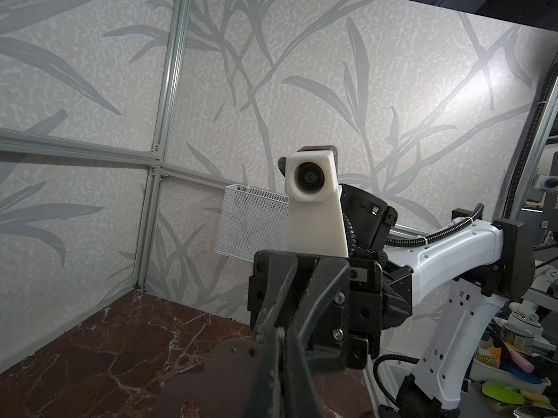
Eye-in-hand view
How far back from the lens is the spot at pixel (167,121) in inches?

The camera sees the spot at pixel (167,121) at a depth of 28.7 inches.

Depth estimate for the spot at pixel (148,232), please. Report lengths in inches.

From the viewpoint of this photo, the spot at pixel (148,232) is 30.4 inches away.

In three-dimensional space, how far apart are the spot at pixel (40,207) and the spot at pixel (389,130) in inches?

Between the spot at pixel (40,207) and the spot at pixel (389,130), the distance is 33.0 inches.

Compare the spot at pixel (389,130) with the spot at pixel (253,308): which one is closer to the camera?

Depth-wise, of the spot at pixel (389,130) and the spot at pixel (253,308), the nearer is the spot at pixel (253,308).

